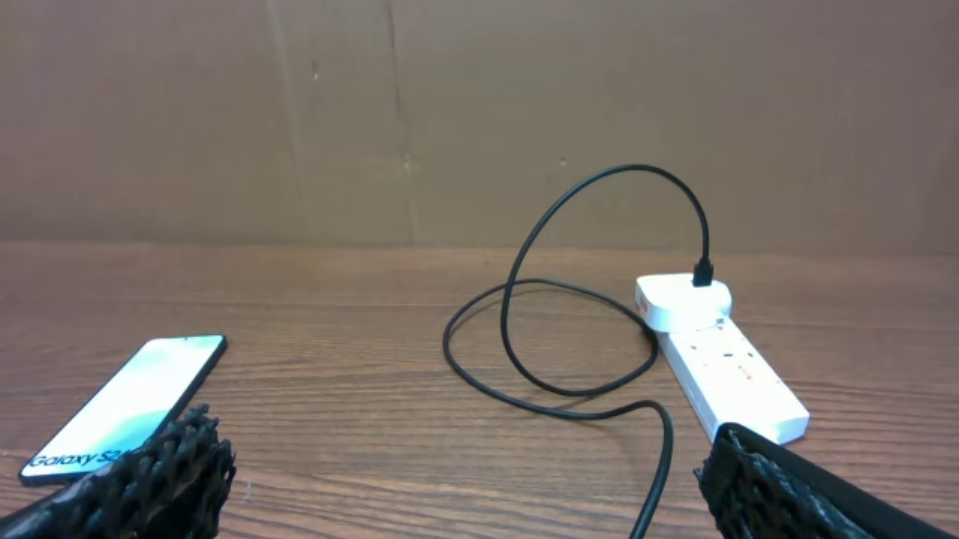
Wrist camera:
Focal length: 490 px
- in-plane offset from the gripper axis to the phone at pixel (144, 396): Left: 26.2 centimeters, then down: 17.8 centimeters.
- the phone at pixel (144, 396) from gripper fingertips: 39.1 centimeters.
